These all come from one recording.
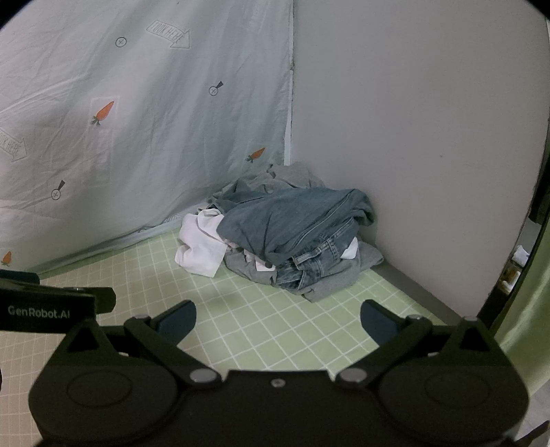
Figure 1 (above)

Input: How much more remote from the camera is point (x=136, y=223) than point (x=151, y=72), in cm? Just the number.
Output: 16.6
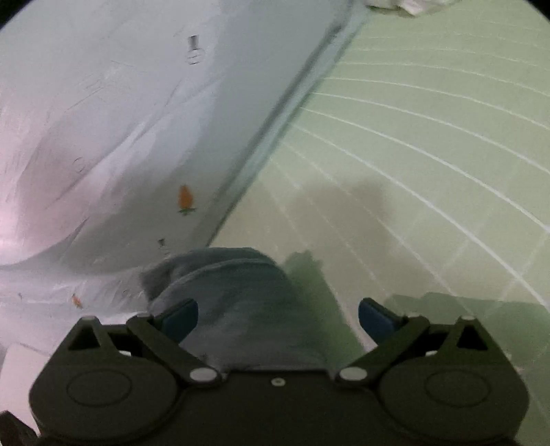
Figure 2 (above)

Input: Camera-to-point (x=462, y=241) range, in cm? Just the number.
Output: 14.5
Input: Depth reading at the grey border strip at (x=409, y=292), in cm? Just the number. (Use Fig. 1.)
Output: 49.0
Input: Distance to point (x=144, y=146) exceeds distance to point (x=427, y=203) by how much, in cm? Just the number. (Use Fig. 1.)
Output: 8.2
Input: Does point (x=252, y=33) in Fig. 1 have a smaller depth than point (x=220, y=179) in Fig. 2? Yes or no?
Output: no
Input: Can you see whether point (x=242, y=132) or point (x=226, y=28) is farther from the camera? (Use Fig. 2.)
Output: point (x=242, y=132)
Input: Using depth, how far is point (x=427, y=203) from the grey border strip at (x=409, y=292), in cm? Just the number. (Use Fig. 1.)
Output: 19.2
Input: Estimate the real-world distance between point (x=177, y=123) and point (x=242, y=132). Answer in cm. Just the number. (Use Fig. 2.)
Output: 11.6
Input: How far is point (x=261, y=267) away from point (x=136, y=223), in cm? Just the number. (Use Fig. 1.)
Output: 37.5
